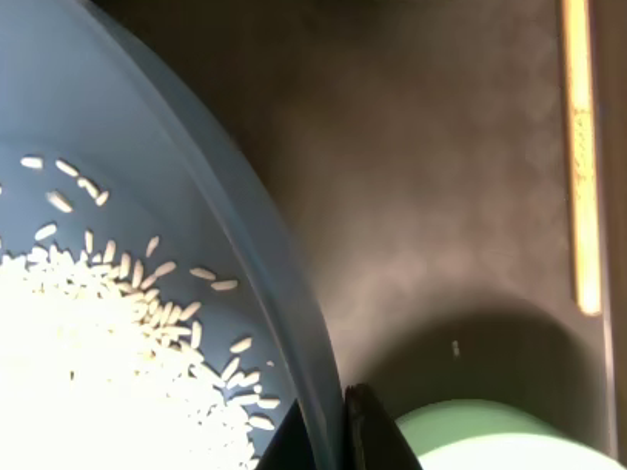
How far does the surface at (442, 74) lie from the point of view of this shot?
~17.2 centimeters
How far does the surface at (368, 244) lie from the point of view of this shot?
~18.1 centimeters
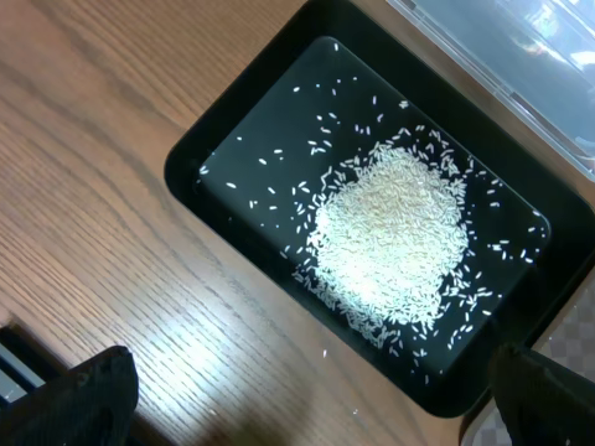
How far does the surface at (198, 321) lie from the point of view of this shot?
~30.8 centimeters
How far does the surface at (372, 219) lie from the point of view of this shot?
~31.0 centimeters
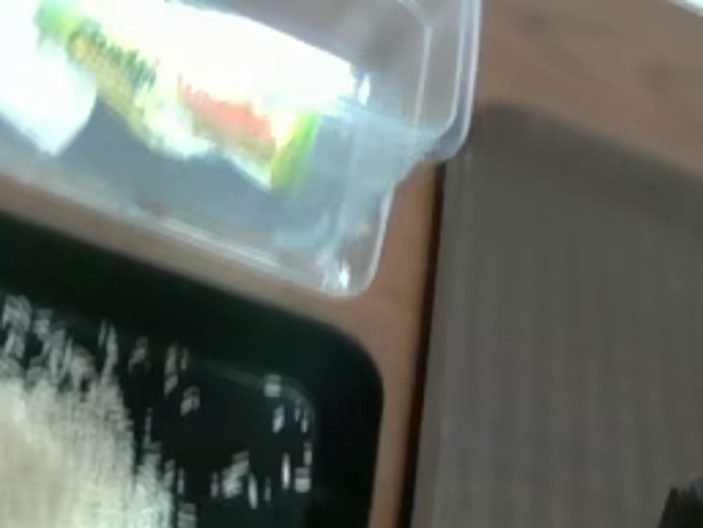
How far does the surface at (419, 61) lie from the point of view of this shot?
~39.0 centimeters
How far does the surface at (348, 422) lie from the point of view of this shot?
~34.2 centimeters
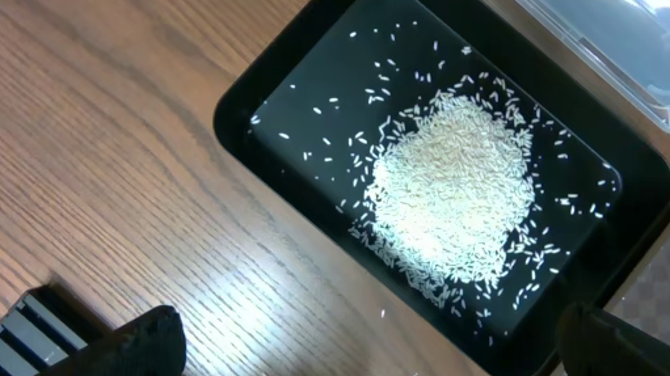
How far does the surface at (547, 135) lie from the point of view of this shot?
~30.7 centimeters
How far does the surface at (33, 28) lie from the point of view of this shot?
~32.7 centimeters
